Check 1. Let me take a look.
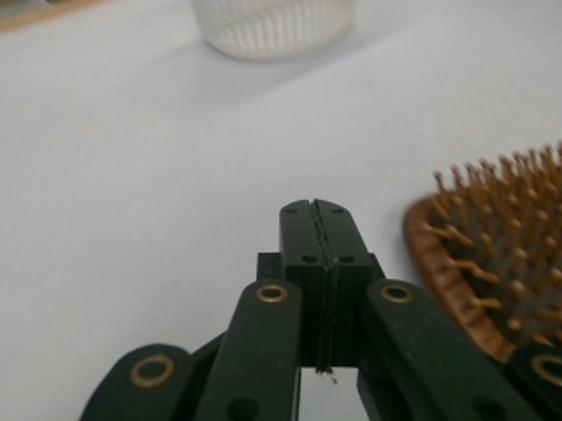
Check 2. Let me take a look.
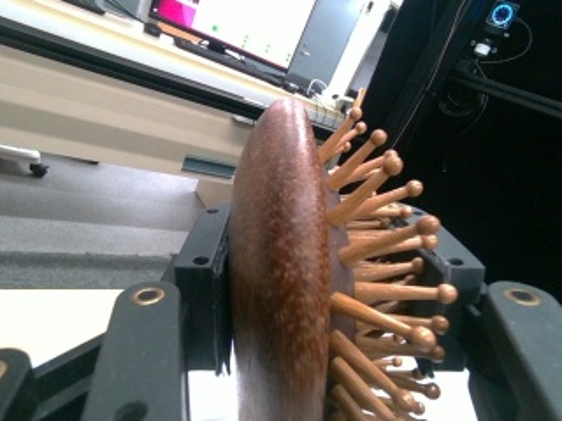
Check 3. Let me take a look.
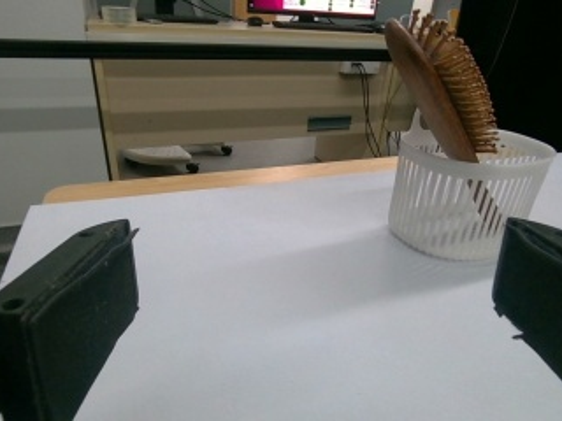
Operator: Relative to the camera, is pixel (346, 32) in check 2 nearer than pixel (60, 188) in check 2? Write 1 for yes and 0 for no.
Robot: 0
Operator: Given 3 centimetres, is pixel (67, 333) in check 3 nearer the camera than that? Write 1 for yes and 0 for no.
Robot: 0
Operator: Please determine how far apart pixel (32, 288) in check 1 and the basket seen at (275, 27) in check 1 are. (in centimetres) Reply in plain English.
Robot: The Euclidean distance from pixel (32, 288) in check 1 to the basket seen at (275, 27) in check 1 measures 21.2 centimetres.
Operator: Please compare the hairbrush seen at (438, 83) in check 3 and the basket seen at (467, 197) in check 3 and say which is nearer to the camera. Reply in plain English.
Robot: Between the hairbrush seen at (438, 83) in check 3 and the basket seen at (467, 197) in check 3, the one more in the foreground is the hairbrush.
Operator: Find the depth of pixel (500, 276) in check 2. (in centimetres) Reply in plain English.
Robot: From the lens, pixel (500, 276) in check 2 is about 122.2 centimetres away.
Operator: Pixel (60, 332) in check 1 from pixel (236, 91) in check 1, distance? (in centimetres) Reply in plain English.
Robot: In the real scene, pixel (60, 332) in check 1 and pixel (236, 91) in check 1 are separated by 17.1 centimetres, point to point.
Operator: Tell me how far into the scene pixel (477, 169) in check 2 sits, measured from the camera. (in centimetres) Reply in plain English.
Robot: Pixel (477, 169) in check 2 appears at a camera distance of 128.2 centimetres.
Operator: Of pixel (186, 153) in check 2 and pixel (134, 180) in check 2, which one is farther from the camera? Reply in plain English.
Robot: Of pixel (134, 180) in check 2 and pixel (186, 153) in check 2, the camera is farther from pixel (134, 180) in check 2.
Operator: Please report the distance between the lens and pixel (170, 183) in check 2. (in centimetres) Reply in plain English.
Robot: Pixel (170, 183) in check 2 sits 202.3 centimetres from the camera.
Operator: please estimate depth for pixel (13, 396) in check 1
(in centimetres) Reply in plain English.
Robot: Pixel (13, 396) in check 1 has a depth from the camera of 13.5 centimetres.
